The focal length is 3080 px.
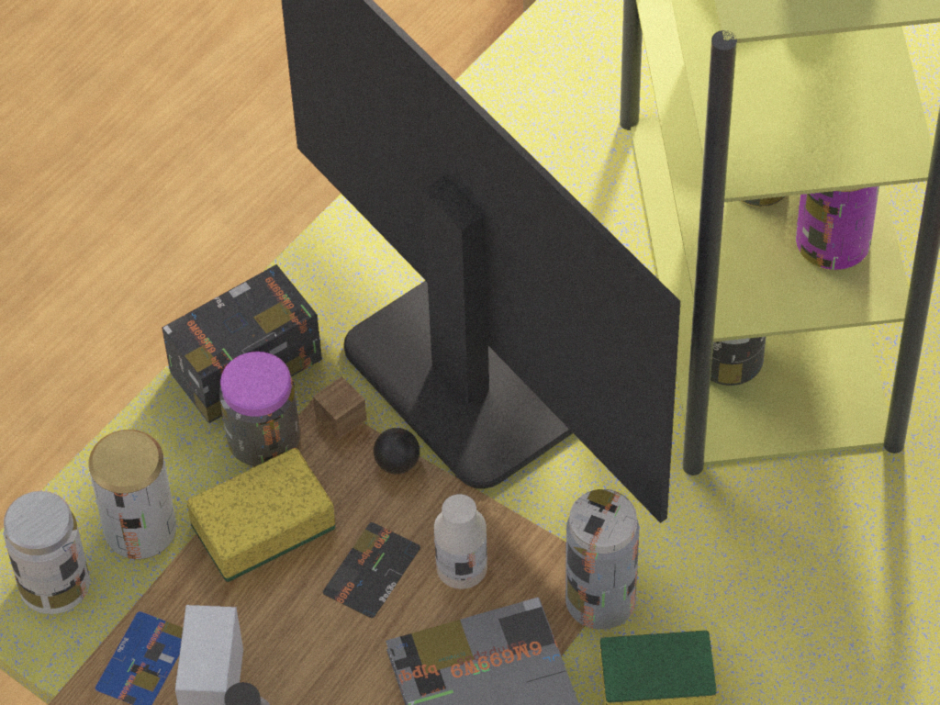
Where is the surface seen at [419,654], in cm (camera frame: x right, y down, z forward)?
(-4.5, 26.5, 270.0)

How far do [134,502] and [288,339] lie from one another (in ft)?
0.78

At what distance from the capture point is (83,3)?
412.0cm

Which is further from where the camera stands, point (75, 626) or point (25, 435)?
point (25, 435)

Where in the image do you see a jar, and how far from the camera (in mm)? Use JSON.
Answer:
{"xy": [601, 559], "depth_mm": 2622}

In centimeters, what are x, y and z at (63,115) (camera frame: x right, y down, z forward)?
(-52.9, -30.9, 401.3)

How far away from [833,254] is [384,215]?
433 mm

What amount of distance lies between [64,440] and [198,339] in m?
0.94

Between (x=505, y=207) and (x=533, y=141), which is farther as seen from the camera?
(x=533, y=141)

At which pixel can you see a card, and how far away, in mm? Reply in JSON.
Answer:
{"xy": [371, 570], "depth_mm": 2767}

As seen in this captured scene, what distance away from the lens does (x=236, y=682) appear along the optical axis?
8.804ft

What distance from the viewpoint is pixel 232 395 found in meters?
2.76

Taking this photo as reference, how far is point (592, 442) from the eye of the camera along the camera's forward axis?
8.945 ft

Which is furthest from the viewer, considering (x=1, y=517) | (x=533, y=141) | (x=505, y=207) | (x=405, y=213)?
(x=1, y=517)

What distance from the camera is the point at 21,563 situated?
267.8 centimetres

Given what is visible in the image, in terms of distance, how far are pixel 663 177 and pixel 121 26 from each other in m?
1.30

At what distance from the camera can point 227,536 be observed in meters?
2.74

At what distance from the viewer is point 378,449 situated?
2799 millimetres

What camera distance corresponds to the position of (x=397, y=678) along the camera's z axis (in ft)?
8.87
